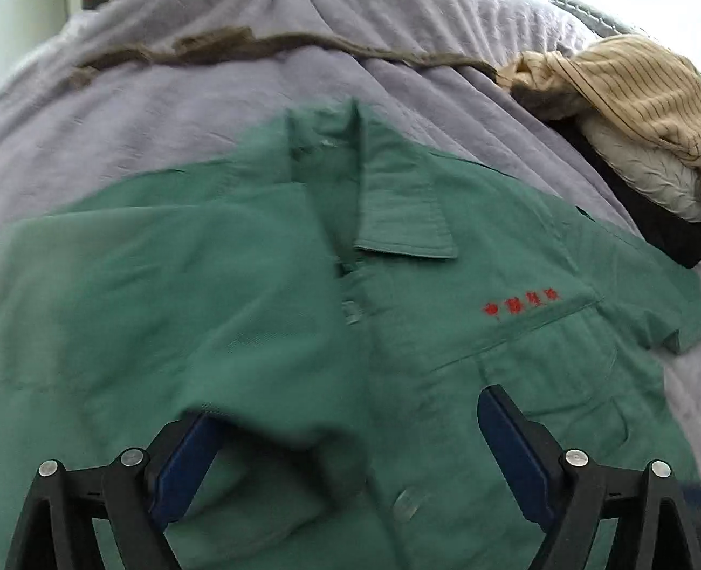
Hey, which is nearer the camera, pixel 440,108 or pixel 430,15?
Pixel 440,108
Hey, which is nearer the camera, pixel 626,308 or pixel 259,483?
Pixel 259,483
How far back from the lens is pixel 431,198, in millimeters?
Roughly 250 millimeters
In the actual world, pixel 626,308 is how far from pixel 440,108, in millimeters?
Roughly 320 millimeters
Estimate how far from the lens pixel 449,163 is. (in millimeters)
Roughly 275 millimeters
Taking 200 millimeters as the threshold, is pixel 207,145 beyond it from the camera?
Yes
